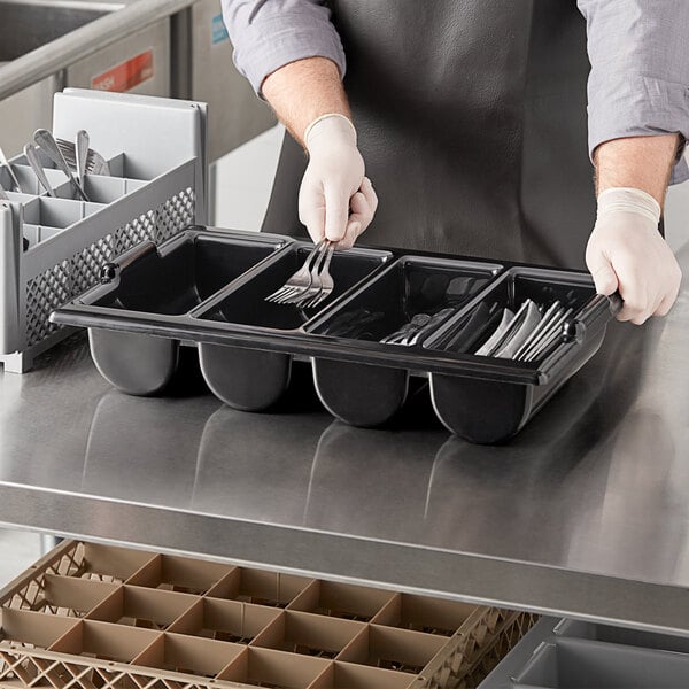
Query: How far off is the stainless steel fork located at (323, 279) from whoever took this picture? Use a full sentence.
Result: The z-distance from the camera to the stainless steel fork located at (323, 279) is 81.2 inches.
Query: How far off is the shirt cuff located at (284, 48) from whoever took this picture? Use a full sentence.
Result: The z-distance from the camera to the shirt cuff located at (284, 48) is 94.0 inches.
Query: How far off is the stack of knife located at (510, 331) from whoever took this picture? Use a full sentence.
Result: The z-distance from the camera to the stack of knife located at (510, 331) is 77.4 inches.
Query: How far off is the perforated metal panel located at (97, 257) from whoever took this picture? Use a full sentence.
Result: The z-distance from the camera to the perforated metal panel located at (97, 257) is 83.1 inches.
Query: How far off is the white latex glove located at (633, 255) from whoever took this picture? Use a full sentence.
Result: The z-distance from the camera to the white latex glove located at (633, 255) is 77.9 inches.
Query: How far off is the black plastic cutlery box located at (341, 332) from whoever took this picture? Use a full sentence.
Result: The z-distance from the camera to the black plastic cutlery box located at (341, 332) is 78.2 inches.
